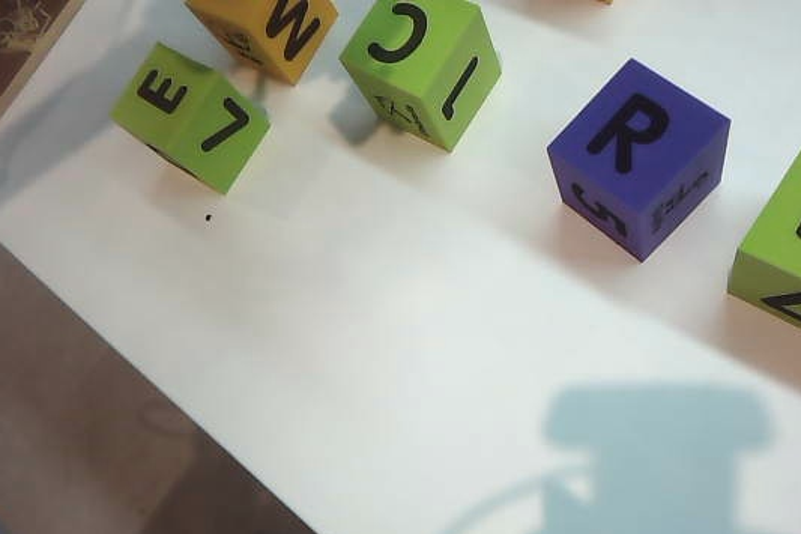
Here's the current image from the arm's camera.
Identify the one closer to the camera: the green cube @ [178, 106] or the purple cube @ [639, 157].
That would be the purple cube.
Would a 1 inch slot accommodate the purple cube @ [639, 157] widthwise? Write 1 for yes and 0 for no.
0
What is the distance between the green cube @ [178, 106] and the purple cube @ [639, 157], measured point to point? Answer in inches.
roughly 9.3 inches
